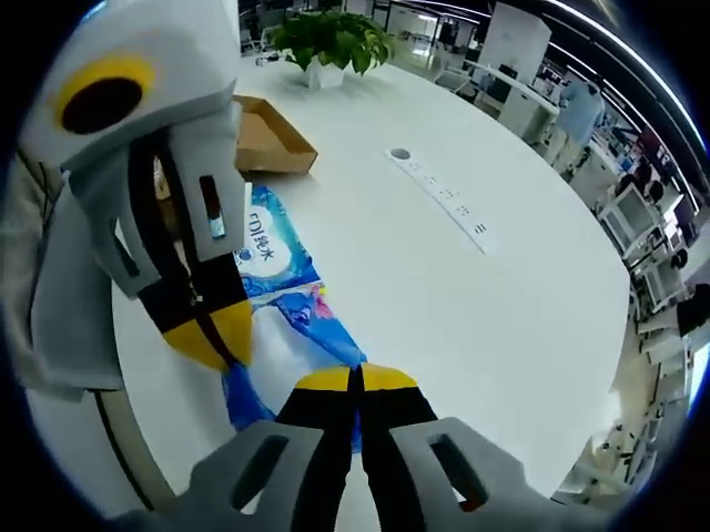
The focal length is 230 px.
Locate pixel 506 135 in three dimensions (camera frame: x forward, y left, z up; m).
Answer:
(0.583, -0.505, 0.424)

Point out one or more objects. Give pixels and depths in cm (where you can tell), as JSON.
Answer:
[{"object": "potted plant", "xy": [322, 39]}, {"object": "white power strip", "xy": [438, 200], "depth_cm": 36.6}, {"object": "pack", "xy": [277, 261], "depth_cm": 24.1}, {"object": "open brown shoe box", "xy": [266, 139], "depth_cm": 38.1}]

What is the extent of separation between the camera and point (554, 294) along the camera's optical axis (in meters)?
0.297

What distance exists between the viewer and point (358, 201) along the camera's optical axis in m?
0.346

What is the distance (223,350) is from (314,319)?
0.190 ft

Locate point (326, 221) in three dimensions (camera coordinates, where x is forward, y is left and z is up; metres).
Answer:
(0.322, 0.041, 0.057)

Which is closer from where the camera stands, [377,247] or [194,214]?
[194,214]

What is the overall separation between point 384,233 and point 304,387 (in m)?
0.260

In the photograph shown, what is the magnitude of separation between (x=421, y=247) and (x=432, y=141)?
31.4 centimetres

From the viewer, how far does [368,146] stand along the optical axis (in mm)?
426

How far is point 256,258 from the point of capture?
0.236 metres

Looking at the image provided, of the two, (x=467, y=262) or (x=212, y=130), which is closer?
(x=212, y=130)

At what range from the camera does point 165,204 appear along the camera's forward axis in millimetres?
228

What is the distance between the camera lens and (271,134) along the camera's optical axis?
1.312ft

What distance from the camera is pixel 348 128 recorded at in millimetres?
460

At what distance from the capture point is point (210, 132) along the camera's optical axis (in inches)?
2.60

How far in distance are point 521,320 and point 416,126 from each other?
0.487 metres

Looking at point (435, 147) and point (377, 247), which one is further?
point (435, 147)
